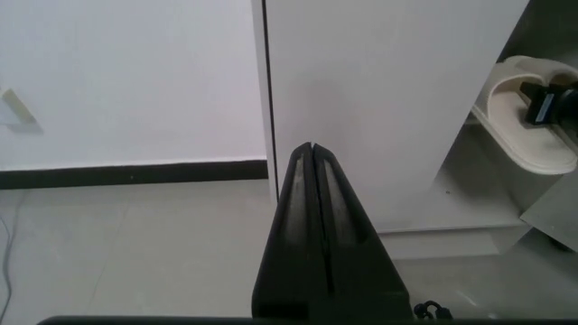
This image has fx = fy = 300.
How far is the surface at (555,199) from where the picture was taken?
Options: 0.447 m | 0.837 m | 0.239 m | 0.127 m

0.447 m

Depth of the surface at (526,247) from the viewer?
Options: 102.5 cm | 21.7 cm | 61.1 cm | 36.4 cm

61.1 cm

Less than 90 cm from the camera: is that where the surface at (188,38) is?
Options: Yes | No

Yes

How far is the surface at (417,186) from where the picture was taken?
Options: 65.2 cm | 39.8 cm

39.8 cm

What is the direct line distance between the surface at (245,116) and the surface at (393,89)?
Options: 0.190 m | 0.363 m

0.363 m

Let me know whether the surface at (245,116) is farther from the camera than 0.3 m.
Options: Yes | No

Yes

